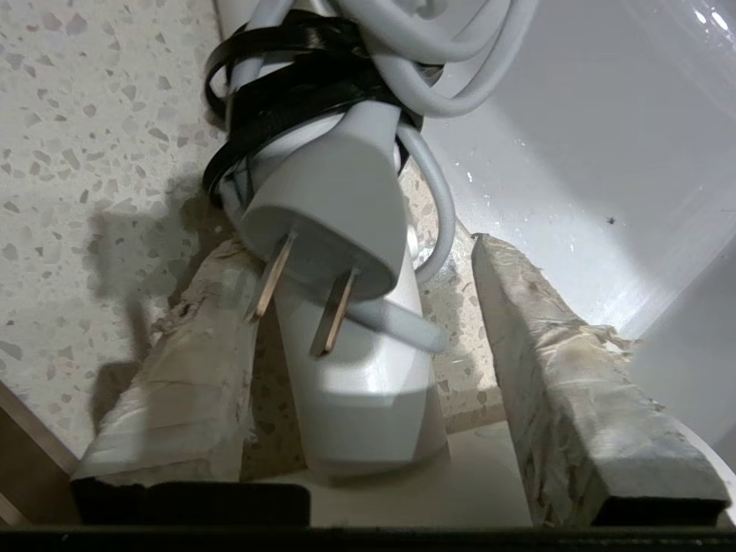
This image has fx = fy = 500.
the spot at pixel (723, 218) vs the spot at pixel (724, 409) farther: spot at pixel (723, 218)
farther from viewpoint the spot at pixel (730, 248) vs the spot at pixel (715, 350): spot at pixel (730, 248)
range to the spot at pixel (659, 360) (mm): 285
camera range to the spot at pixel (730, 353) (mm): 266
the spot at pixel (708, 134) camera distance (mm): 333
